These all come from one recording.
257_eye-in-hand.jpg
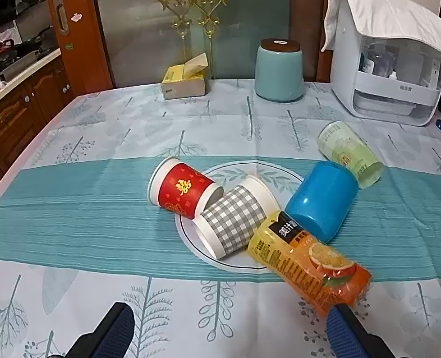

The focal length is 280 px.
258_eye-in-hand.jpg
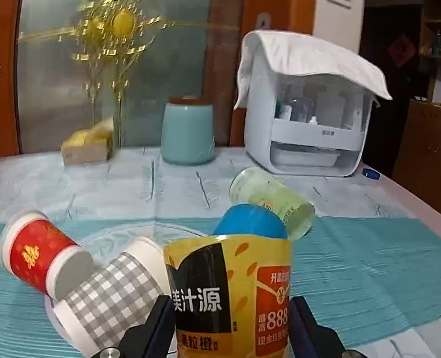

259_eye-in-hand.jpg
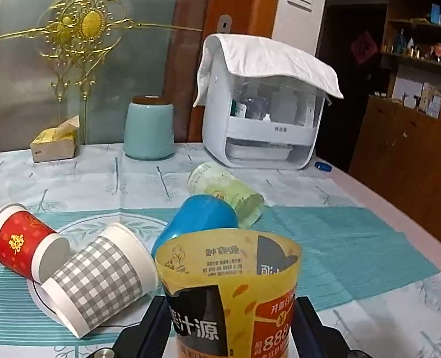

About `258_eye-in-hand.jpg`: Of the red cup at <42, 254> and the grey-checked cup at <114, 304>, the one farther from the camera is the red cup.
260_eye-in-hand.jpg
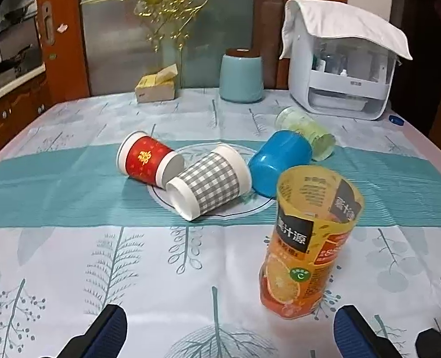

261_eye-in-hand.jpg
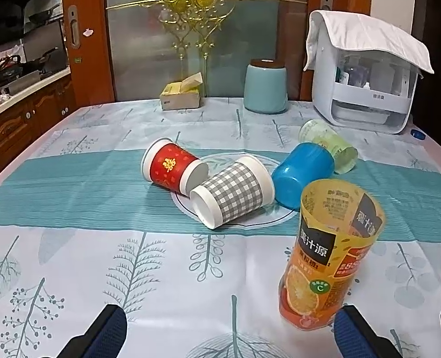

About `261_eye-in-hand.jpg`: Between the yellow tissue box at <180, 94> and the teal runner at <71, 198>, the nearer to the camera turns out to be the teal runner.
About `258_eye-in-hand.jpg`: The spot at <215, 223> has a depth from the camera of 14.2 inches.
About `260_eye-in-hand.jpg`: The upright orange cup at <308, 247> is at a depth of 6.8 inches.
